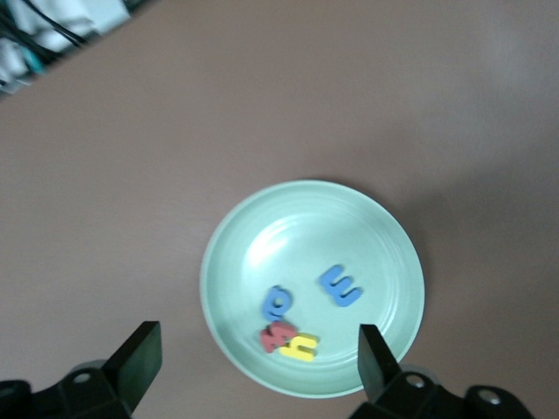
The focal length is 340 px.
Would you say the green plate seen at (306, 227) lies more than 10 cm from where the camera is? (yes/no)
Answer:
yes
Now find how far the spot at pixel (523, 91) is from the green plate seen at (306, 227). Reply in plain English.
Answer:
Close to 22 cm.
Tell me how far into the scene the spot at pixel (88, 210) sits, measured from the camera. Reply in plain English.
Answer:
Its depth is about 36 cm.
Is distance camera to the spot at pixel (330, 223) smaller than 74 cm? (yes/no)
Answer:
yes
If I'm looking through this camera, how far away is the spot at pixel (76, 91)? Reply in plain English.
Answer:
Close to 35 cm.
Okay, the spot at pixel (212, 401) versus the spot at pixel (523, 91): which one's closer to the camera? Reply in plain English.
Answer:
The spot at pixel (523, 91) is closest.
